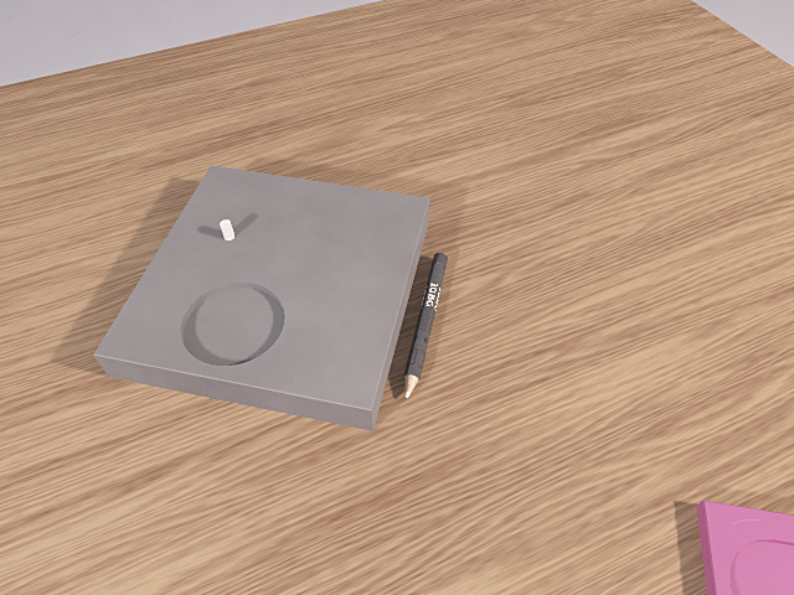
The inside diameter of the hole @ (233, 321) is 51 mm.
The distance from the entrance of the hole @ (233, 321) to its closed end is 5 mm.
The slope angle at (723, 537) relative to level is 0°.
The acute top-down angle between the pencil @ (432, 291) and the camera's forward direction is 13°.
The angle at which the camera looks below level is 52°.
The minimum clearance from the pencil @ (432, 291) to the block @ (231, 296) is 8 mm.
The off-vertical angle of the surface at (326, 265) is 90°.
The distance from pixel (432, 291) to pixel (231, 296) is 107 mm.
